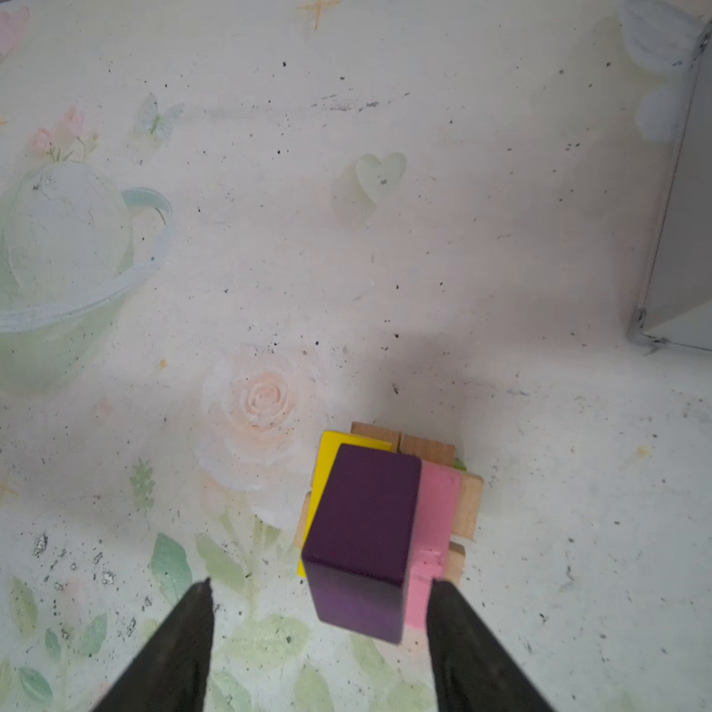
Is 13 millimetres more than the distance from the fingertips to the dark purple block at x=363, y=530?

no

